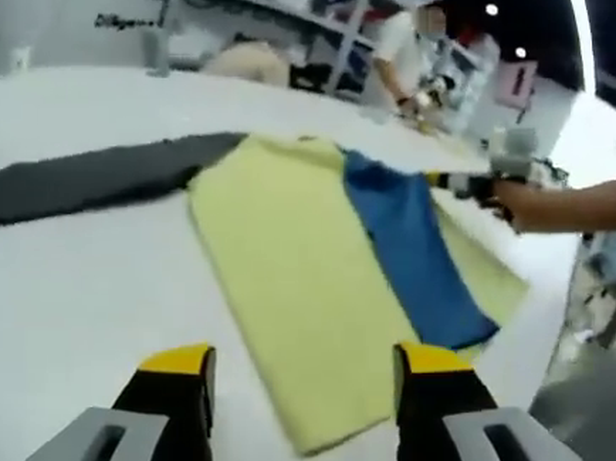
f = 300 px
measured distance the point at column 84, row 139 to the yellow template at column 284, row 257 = 31 cm
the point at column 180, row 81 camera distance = 73 cm
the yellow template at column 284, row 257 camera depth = 24 cm
